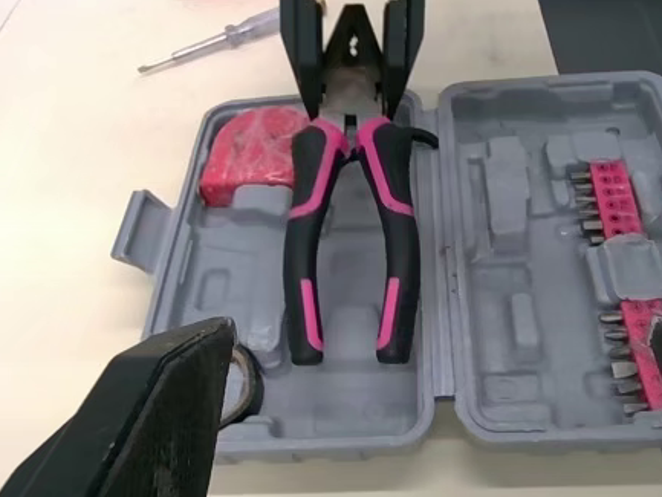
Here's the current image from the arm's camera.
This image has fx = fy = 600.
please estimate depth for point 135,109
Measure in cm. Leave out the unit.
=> 39.5
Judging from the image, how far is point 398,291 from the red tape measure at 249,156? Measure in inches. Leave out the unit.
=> 5.0
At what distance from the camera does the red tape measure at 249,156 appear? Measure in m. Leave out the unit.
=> 0.310
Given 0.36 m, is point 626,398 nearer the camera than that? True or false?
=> True
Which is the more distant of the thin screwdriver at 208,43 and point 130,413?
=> thin screwdriver at 208,43
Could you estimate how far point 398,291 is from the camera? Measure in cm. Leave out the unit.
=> 21.9
